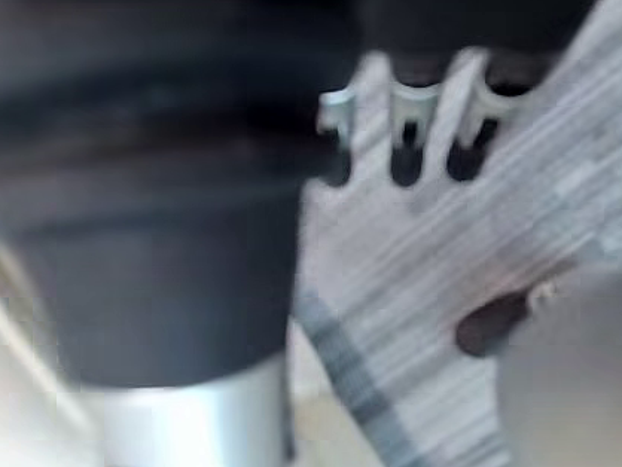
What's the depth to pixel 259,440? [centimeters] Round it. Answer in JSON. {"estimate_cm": 7}
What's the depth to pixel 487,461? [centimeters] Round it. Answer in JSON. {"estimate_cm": 52}
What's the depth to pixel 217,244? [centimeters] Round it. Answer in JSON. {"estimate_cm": 6}
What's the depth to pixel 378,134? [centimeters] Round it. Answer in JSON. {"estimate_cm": 68}
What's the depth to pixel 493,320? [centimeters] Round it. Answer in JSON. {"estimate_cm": 54}
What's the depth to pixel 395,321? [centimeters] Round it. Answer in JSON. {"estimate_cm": 60}
